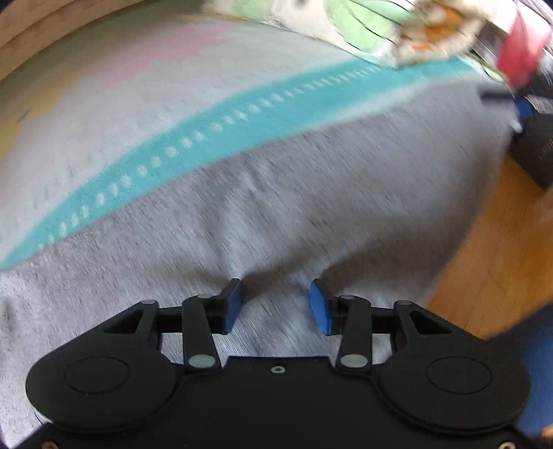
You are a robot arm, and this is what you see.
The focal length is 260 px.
The spot at x=326, y=302: more than 3 in from the lens or not? Return JSON. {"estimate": true}
Let me check the distance from the spot at x=326, y=302 to the bed sheet at x=121, y=114. Use inches. Return JSON. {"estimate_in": 13.3}
The spot at x=194, y=338 and the bed sheet at x=121, y=114: which one is nearer to the camera? Return JSON. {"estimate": "spot at x=194, y=338"}
How far is the spot at x=276, y=261 to the spot at x=166, y=233? Use inches. Return JSON. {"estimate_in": 3.2}
I'd like the distance from the camera to the spot at x=276, y=261. Use inches. Return JSON. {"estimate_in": 6.4}
